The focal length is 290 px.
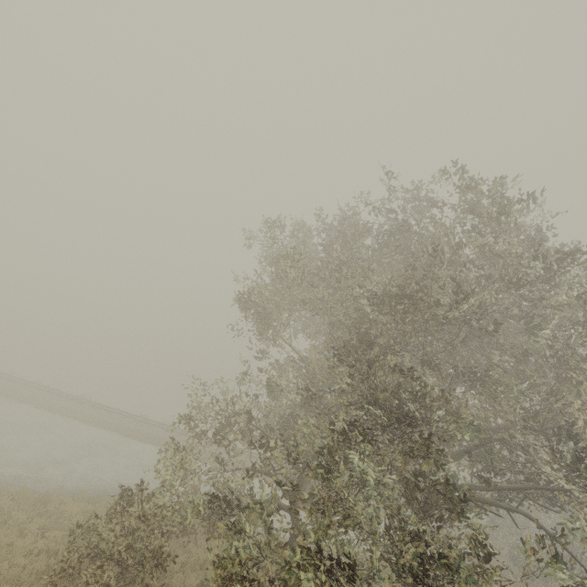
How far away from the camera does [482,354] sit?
9.66 meters

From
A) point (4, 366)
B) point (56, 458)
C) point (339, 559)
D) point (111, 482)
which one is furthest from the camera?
point (4, 366)

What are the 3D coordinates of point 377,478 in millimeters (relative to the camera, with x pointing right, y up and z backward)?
(2195, -4833, -7676)

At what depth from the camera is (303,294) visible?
1148cm

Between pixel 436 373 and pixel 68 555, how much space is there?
41.4ft

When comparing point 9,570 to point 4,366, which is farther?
point 4,366

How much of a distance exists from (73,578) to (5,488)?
22.1 feet

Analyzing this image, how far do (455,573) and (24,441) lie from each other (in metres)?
24.3

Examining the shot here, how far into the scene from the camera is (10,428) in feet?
65.7

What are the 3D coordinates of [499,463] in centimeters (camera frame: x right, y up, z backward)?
(552, -457, -788)

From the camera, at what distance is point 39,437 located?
65.9 ft

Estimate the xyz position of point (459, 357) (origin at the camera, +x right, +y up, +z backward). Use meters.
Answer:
(5.44, -2.08, -9.59)

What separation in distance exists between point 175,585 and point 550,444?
1258 centimetres

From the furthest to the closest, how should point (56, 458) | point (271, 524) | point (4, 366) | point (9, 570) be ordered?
point (4, 366), point (56, 458), point (9, 570), point (271, 524)

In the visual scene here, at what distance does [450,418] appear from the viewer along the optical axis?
22.2ft

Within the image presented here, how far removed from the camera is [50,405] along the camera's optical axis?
86.2ft

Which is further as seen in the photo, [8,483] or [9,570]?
[8,483]

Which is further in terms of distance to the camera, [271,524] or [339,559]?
[271,524]

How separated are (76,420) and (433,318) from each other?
1208 inches
